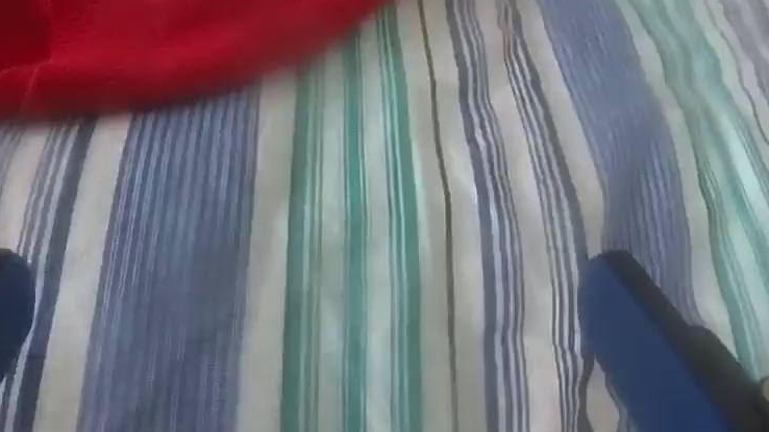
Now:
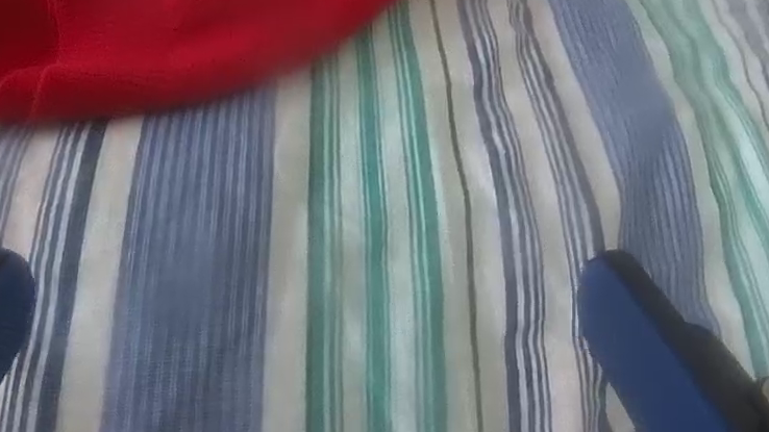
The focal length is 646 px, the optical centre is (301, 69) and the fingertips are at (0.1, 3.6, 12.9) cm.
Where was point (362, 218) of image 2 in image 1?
[343, 214]
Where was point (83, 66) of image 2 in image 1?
[74, 63]
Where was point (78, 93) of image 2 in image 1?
[69, 89]
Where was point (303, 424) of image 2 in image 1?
[278, 415]
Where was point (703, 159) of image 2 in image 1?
[692, 161]
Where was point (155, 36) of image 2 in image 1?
[145, 36]
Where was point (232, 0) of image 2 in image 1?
[221, 1]
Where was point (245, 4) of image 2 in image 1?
[234, 5]
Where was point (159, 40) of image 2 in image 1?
[149, 39]
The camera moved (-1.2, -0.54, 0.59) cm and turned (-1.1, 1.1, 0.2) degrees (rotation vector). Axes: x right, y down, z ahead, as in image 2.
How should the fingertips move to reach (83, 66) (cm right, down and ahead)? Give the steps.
Match in image 1: (74, 63)
Lens distortion: too large to triangulate
Depth ≈ 25.3 cm
Right of the camera ≈ -8.9 cm
Down from the camera ≈ -0.1 cm
Offset = (right, down, depth) − fingertips = (-8.9, -0.1, 25.3) − (0.1, 3.6, 12.9) = (-9.0, -3.7, 12.4) cm
Between the fingers? no
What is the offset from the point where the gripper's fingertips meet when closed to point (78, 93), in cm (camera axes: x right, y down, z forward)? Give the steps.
Match in image 1: (69, 89)
Lens distortion: too large to triangulate
Depth ≈ 24.5 cm
Right of the camera ≈ -8.8 cm
Down from the camera ≈ 1.0 cm
Offset = (right, down, depth) − fingertips = (-8.8, 1.0, 24.5) − (0.1, 3.6, 12.9) = (-8.9, -2.6, 11.6) cm
Between the fingers? no
